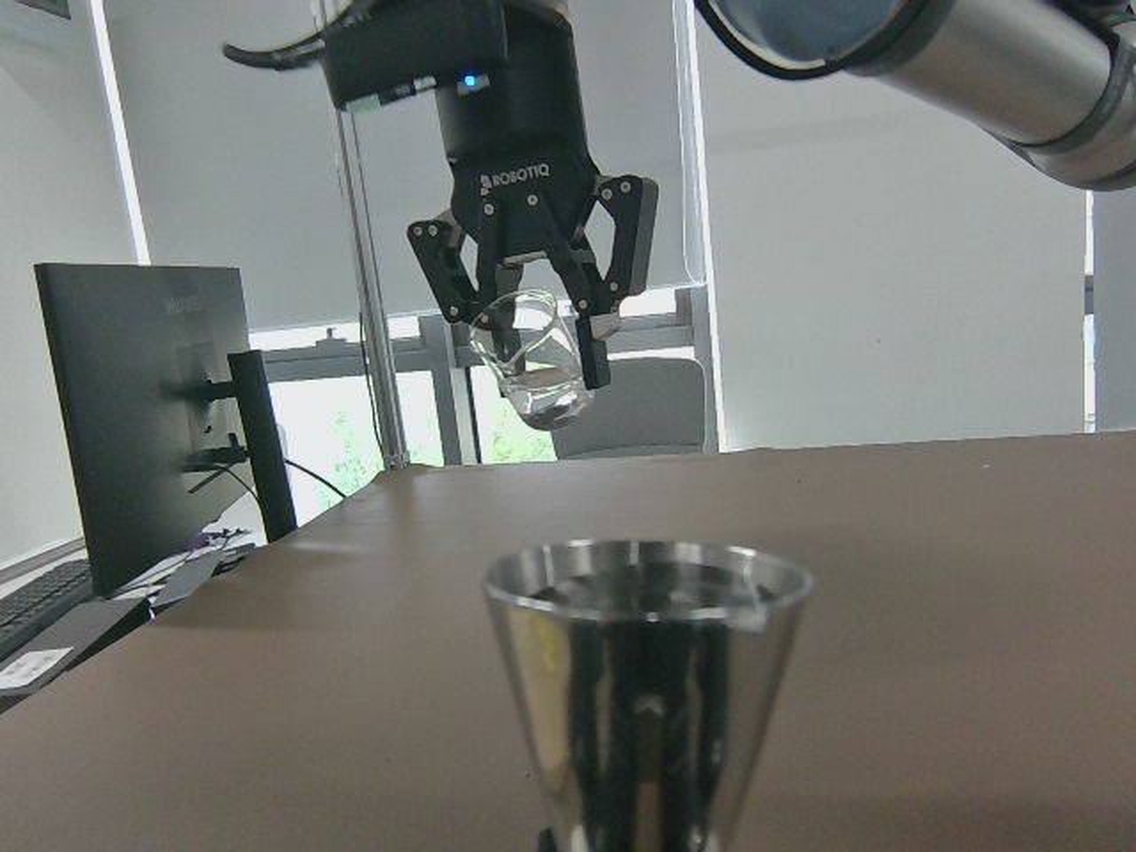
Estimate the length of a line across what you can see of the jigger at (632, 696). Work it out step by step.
Real size ≈ 5.1 cm
Endpoints: (515, 696), (774, 696)
Size in pixels = 774 − 515 = 259 px
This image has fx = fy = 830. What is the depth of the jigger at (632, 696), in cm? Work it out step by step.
Distance from the camera = focal length × real size / size in pixels = 830 × 5.1 / 259 = 16.3 cm
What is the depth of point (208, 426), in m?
1.034
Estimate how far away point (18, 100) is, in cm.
216.2
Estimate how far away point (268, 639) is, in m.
0.727
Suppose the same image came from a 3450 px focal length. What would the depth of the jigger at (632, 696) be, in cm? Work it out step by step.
Distance from the camera = focal length × real size / size in pixels = 3450 × 5.1 / 259 = 67.9 cm
